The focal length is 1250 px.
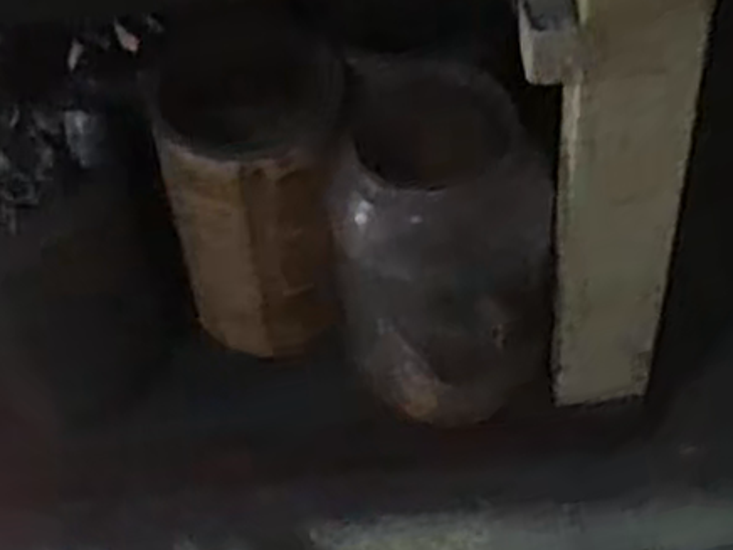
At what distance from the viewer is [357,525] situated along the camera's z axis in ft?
3.19

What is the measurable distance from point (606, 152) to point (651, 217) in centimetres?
7.1

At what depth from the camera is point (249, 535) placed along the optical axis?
3.234 feet

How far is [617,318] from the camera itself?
2.755ft

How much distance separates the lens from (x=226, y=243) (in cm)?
85.9

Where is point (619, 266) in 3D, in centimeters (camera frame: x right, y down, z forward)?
(16.2, -0.5, 80.1)

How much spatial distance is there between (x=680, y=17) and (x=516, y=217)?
0.19m

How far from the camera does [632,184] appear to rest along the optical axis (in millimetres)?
737

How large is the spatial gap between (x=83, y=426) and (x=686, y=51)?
56.6 cm

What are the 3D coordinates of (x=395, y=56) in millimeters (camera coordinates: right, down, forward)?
(18, -135, 783)

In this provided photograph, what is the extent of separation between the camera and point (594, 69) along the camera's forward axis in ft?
2.17

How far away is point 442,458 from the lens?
3.175ft

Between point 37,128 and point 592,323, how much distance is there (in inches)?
15.13

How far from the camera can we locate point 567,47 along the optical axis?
660 millimetres

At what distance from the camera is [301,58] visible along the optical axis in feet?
2.66

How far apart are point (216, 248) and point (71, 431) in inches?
8.91

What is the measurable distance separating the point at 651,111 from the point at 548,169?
0.11 metres

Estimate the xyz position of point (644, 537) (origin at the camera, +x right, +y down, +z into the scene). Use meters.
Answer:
(0.209, 0.197, 0.926)
